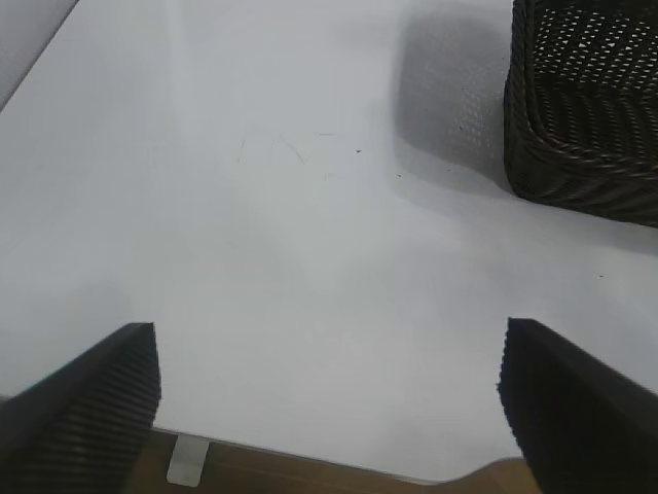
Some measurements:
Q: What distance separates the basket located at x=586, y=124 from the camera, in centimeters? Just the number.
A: 49
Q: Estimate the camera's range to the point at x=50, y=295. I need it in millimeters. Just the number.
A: 372
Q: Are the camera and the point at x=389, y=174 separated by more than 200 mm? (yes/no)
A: Yes.
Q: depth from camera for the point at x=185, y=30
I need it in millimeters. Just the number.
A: 510
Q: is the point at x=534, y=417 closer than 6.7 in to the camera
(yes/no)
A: Yes.
